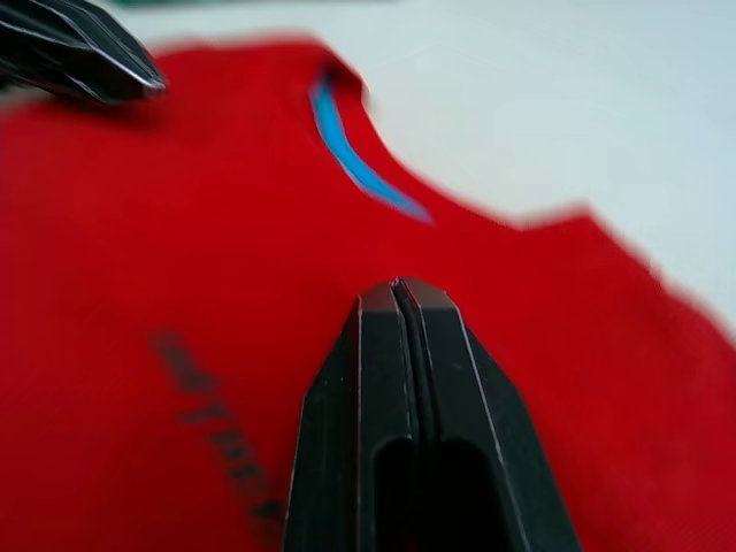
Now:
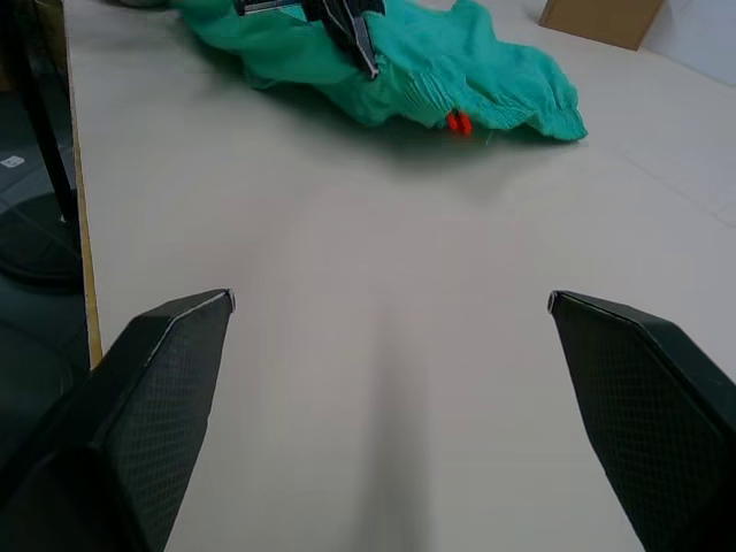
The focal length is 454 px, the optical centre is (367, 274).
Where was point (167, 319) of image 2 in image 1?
on the gripper
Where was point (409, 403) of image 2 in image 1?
out of view
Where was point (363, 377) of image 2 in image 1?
out of view
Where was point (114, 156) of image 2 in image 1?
out of view
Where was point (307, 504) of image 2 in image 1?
out of view
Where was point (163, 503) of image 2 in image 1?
on the gripper
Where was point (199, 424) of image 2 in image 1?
on the gripper
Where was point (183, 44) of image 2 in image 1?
out of view
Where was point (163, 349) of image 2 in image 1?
on the gripper
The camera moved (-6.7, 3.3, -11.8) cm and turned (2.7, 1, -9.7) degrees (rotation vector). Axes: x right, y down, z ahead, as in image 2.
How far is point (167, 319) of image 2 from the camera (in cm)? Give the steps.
In image 1: it moves with the camera, so can't triangulate
Depth by eye ≈ 7.3 cm
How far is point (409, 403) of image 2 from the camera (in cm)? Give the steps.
In image 1: out of view, so can't triangulate
Depth by eye ≈ 16.2 cm
